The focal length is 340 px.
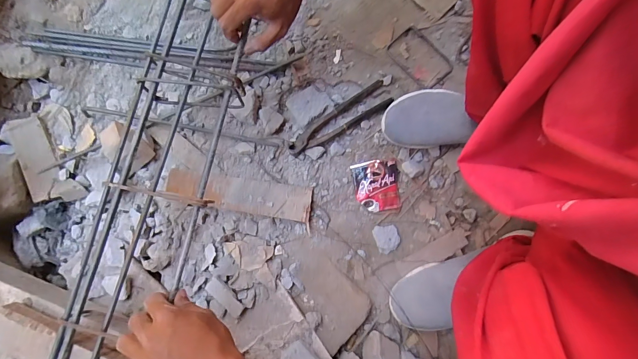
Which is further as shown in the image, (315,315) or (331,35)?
(331,35)

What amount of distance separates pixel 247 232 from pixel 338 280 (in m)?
0.178

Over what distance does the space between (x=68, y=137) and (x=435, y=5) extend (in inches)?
29.22

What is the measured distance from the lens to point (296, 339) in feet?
1.843

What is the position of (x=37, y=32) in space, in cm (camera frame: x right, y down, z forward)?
(-52.4, -27.4, 63.5)

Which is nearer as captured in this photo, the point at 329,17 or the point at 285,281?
the point at 285,281

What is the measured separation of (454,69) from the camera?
2.130ft

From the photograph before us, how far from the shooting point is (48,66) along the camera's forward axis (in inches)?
25.33

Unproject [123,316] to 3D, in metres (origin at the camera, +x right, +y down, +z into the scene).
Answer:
(-0.309, 0.216, 0.538)

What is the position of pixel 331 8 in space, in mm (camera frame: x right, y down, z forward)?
(24, -336, 667)

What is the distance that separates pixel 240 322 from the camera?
22.33 inches

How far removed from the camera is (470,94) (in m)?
0.470

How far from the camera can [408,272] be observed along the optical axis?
616 mm

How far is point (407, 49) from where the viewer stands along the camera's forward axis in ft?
2.141

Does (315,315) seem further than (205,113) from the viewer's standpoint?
No

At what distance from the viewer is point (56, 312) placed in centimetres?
49.0

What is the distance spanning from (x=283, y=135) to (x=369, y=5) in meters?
0.305

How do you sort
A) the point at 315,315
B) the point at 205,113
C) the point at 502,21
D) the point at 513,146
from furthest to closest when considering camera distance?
the point at 205,113, the point at 315,315, the point at 502,21, the point at 513,146

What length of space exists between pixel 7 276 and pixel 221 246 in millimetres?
316

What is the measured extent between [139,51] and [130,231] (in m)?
0.330

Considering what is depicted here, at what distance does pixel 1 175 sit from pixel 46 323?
0.954 ft

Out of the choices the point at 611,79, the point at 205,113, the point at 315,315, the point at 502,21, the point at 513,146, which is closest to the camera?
the point at 611,79

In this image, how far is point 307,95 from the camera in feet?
2.085
